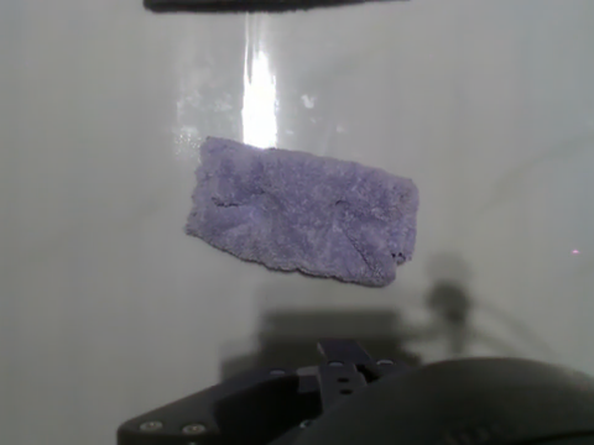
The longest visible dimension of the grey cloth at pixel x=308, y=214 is 15.1 centimetres.
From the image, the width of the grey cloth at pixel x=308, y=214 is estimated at 7.9 centimetres.
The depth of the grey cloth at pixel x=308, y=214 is 35.7 centimetres.
